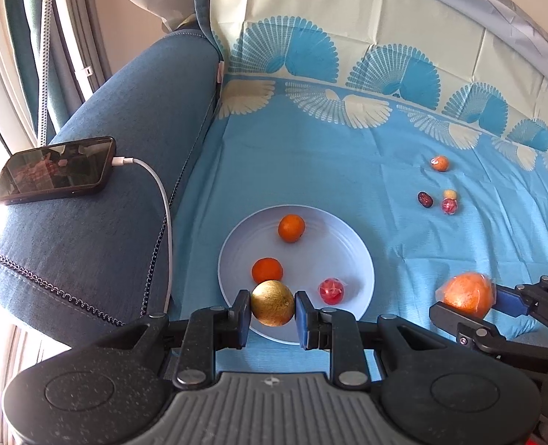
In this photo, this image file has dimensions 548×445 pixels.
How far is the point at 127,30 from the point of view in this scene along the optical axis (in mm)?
668

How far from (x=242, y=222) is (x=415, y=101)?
60.6 cm

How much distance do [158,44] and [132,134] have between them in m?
0.36

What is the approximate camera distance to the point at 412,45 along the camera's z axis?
0.53 m

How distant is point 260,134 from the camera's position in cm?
53.3

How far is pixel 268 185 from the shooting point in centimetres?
44.9

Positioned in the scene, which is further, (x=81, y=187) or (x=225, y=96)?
(x=225, y=96)

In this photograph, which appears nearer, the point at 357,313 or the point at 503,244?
the point at 357,313

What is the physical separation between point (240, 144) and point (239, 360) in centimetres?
37.6

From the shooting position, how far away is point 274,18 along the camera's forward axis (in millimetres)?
509

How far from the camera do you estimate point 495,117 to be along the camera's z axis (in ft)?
2.01

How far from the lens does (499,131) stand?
0.64 m

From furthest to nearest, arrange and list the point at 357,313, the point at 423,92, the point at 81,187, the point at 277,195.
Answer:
the point at 423,92, the point at 277,195, the point at 357,313, the point at 81,187

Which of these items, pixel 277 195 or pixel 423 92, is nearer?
pixel 277 195

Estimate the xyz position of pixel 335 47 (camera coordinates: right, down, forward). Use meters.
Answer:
(0.148, -0.426, 0.557)

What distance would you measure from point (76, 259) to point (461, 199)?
62.6 cm

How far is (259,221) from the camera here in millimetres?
385

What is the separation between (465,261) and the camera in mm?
385

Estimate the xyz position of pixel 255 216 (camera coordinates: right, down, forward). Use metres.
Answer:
(-0.025, -0.008, 0.382)

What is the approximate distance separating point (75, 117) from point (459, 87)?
0.89 metres

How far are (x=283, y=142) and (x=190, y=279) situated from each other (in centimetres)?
32.8

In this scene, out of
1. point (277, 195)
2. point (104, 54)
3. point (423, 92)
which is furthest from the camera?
point (104, 54)

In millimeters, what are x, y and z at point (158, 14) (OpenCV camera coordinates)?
(-289, -525, 498)
